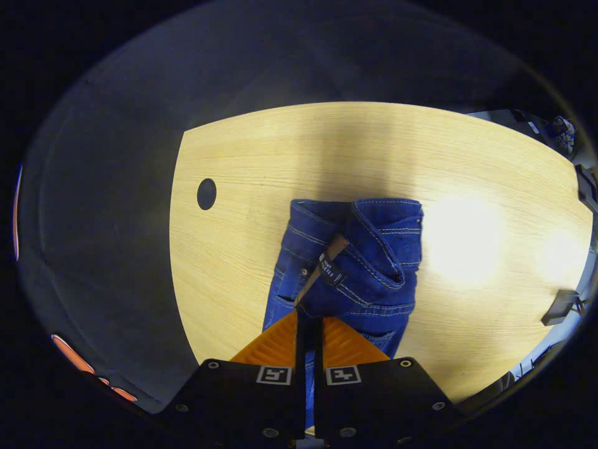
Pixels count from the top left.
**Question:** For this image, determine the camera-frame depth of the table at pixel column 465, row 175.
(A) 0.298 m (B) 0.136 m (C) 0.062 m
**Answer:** B

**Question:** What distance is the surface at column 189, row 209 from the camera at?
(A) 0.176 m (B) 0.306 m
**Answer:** B

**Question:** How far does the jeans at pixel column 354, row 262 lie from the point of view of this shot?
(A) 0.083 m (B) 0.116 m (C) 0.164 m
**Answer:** B

